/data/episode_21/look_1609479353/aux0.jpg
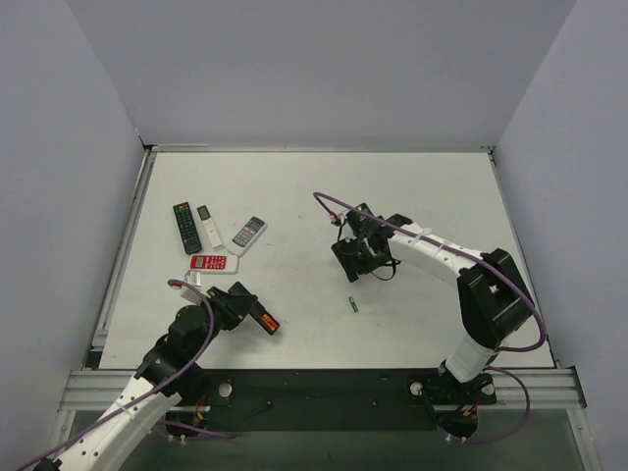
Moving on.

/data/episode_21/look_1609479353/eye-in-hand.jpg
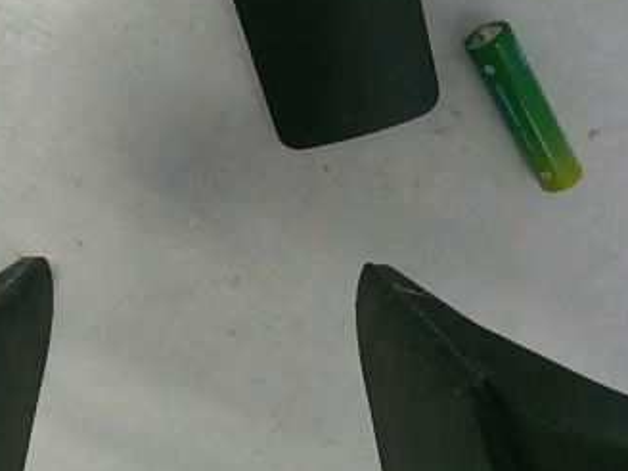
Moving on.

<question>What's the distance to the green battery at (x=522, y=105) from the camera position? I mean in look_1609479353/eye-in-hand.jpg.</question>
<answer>6.6 inches.</answer>
